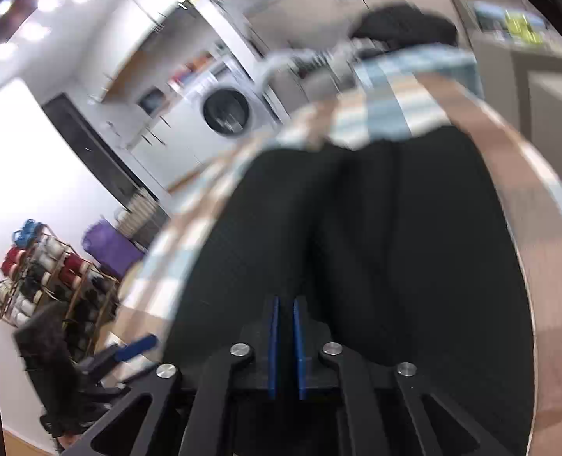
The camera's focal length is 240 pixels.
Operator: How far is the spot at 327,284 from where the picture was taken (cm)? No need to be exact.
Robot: 16 cm.
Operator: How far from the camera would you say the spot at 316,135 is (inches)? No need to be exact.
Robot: 17 in.
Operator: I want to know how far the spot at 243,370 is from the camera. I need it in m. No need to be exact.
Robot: 0.07 m.
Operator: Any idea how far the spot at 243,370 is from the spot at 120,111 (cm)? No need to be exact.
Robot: 398 cm.
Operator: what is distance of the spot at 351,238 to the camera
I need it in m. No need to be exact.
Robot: 0.18 m.
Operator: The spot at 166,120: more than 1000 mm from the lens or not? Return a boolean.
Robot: True
